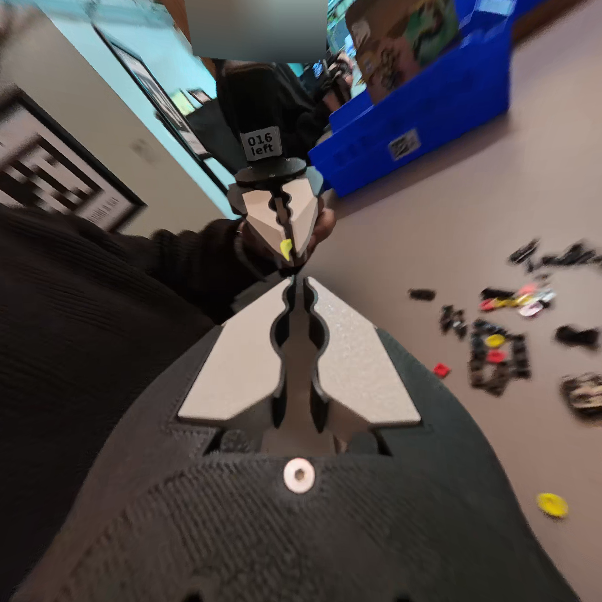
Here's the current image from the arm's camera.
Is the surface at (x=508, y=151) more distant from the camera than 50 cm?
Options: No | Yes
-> No
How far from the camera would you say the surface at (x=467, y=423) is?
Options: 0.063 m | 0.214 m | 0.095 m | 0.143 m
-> 0.063 m
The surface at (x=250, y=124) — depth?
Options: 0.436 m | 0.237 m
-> 0.237 m
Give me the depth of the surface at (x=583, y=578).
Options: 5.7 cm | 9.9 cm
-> 9.9 cm
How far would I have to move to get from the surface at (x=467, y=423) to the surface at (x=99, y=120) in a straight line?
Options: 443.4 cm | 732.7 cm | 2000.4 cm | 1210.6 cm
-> 443.4 cm
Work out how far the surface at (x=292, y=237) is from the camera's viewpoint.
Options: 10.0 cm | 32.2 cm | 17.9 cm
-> 17.9 cm
